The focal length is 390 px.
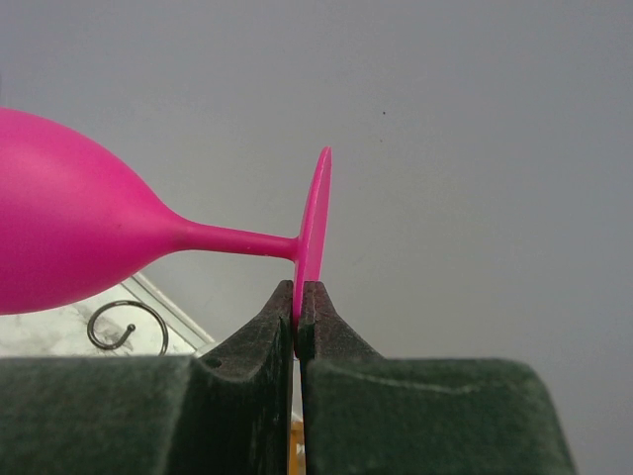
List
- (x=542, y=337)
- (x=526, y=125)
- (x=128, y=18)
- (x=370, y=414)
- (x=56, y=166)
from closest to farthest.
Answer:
(x=370, y=414) → (x=56, y=166) → (x=526, y=125) → (x=542, y=337) → (x=128, y=18)

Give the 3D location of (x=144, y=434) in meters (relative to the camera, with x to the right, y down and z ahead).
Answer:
(-0.014, 0.015, 0.030)

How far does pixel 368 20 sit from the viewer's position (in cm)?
39.2

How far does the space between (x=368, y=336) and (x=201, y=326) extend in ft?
1.04

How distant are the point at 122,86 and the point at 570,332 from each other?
66.4 centimetres

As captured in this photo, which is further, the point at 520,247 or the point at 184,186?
the point at 184,186

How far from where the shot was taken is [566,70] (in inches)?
13.67

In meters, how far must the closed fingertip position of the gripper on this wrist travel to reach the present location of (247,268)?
0.46

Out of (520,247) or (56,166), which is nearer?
(56,166)

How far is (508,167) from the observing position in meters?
0.40

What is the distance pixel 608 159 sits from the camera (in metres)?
0.36

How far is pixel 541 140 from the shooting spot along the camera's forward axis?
0.38 meters

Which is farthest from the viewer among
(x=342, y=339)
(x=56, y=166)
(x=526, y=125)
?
(x=526, y=125)

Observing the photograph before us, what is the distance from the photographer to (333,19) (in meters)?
0.40

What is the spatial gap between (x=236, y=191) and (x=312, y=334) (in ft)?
1.57

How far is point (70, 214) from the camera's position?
12.3 cm

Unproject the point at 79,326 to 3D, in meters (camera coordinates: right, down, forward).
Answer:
(-0.362, 0.132, 0.585)

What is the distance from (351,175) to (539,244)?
0.22 m

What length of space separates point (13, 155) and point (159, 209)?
46mm

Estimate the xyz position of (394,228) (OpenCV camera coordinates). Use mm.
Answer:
(93, -14, 479)

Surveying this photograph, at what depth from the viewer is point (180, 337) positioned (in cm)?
66.5

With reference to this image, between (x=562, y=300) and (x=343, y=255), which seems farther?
(x=343, y=255)

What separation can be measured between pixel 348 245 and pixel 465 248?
0.14 m

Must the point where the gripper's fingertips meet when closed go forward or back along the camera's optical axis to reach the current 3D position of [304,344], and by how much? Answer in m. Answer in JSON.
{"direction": "back", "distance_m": 0.060}

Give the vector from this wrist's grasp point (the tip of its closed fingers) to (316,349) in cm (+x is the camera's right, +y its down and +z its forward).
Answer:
(0.6, 0.5, -6.8)

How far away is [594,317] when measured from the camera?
1.407 feet

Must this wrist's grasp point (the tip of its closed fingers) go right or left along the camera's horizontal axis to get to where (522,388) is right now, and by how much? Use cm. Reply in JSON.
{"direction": "right", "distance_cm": 2.4}
